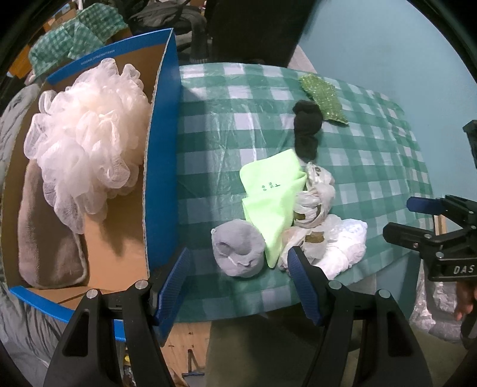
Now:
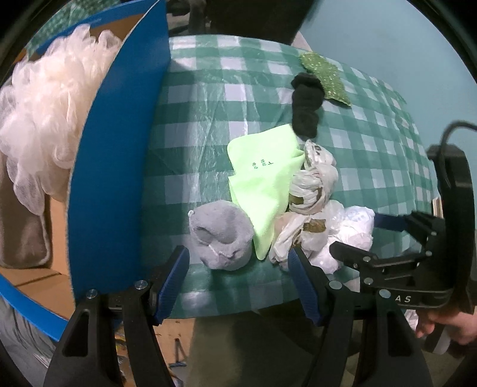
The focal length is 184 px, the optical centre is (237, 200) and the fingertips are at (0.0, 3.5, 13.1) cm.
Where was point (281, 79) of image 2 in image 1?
[283, 104]
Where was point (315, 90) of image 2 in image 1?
[314, 116]
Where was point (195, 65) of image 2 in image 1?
[205, 95]
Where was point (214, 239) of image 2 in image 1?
[233, 251]
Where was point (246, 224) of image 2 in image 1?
[259, 238]
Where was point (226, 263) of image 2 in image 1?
[243, 270]
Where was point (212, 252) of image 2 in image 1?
[231, 263]
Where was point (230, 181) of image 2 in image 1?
[243, 202]
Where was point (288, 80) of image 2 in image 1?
[289, 106]
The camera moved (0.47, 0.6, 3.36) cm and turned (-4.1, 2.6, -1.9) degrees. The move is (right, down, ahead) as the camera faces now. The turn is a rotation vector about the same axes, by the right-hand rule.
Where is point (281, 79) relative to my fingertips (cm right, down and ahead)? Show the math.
Match in image 1: (283, 104)
Lens distortion: too large to triangulate
Depth ≈ 21.7 cm
Right of the camera ≈ 6.3 cm
Down from the camera ≈ -17.6 cm
Offset = (right, down, depth) − fingertips = (6.3, -17.6, 21.7) − (0.0, 3.5, 13.1) = (6.3, -21.1, 8.6) cm
Between the fingers? no
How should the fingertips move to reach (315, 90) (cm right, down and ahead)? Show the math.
Match in image 1: (314, 116)
Lens distortion: too large to triangulate
Depth ≈ 18.1 cm
Right of the camera ≈ 9.6 cm
Down from the camera ≈ -13.6 cm
Offset = (right, down, depth) − fingertips = (9.6, -13.6, 18.1) − (0.0, 3.5, 13.1) = (9.6, -17.1, 5.0) cm
Between the fingers? no
